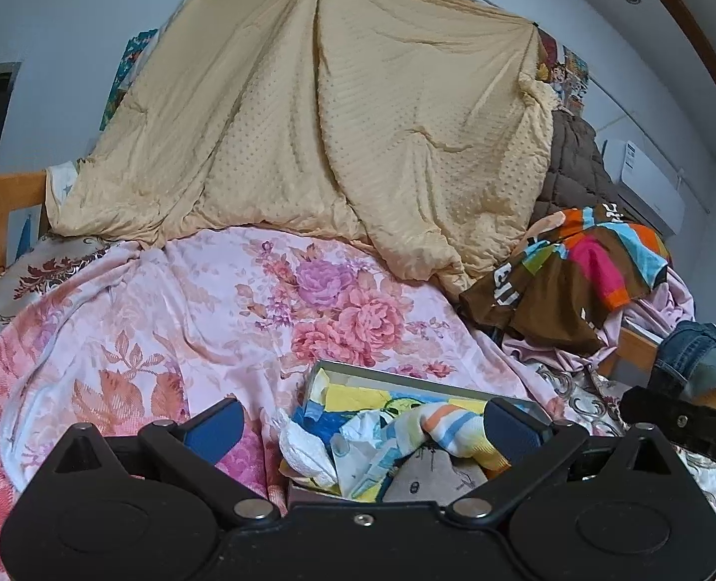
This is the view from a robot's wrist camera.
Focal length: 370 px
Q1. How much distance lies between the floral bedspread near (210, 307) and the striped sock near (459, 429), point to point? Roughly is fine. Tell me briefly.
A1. They're about 0.40 metres apart.

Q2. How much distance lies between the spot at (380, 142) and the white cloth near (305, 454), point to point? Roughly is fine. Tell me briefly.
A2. They're about 0.93 metres apart.

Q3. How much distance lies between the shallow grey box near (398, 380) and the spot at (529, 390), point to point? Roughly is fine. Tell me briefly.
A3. They're about 0.26 metres apart.

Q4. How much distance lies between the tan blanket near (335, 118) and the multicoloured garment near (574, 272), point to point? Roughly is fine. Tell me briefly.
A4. They're about 0.71 metres apart.

